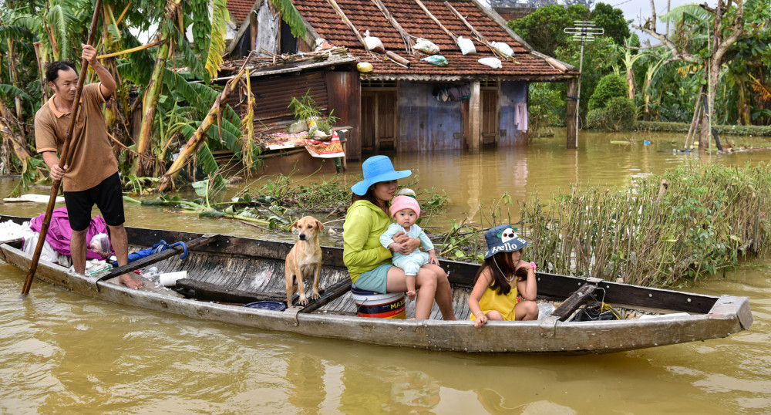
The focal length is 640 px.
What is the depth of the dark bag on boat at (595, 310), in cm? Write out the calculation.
Endpoints: (570, 319), (621, 317)
True size ≈ 32.0 cm
Apparent size = √((621 − 570)² + (319 − 317)²) = 51 px
Depth = focal length × true size / apparent size = 640 × 32.0 / 51 = 401.6 cm
